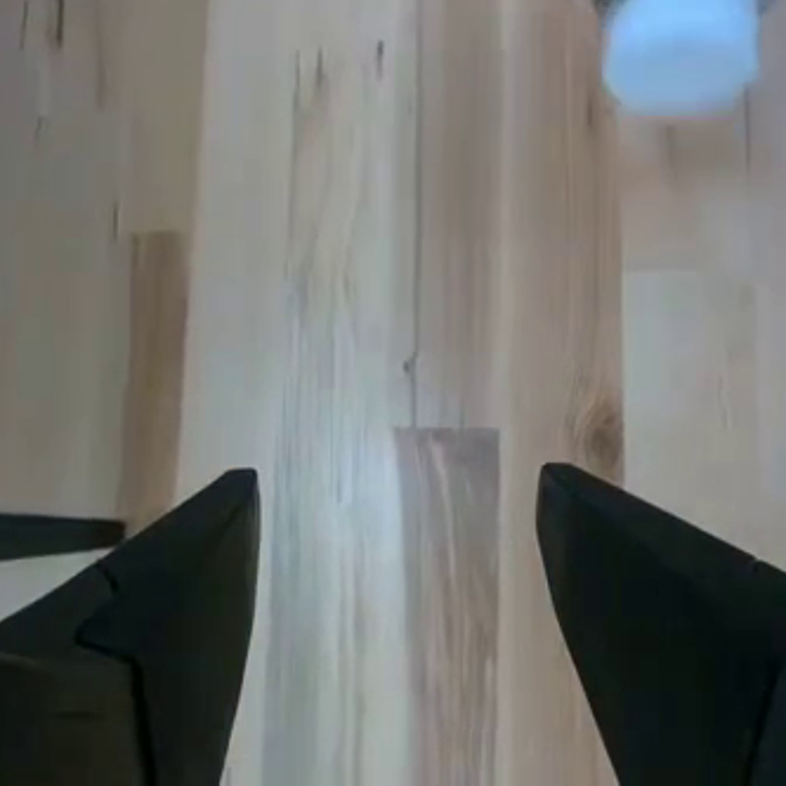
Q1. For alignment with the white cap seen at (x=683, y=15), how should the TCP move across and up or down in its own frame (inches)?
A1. The gripper should go 3.3 in to the right and 3.0 in up.

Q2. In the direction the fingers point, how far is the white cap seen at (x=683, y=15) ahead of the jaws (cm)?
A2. Estimated 12.4 cm.

